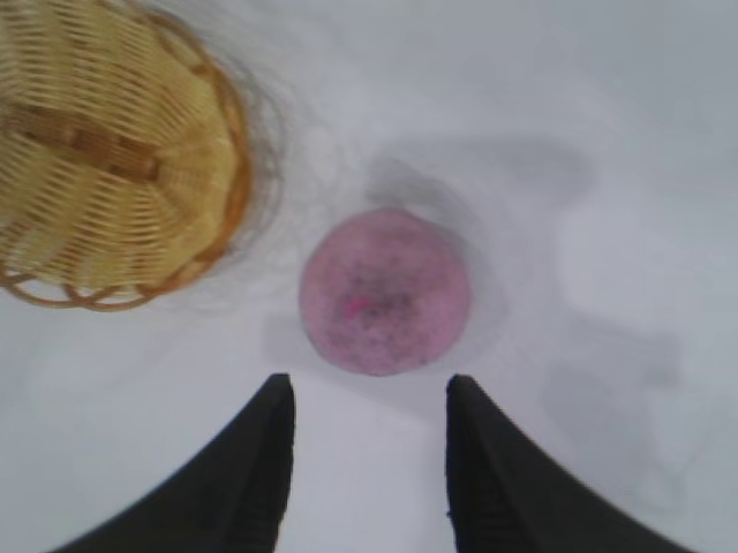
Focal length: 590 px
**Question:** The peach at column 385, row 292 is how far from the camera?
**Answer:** 19.0 centimetres

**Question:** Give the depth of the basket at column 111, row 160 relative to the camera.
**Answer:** 24.3 centimetres

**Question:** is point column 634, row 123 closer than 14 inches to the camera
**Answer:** yes

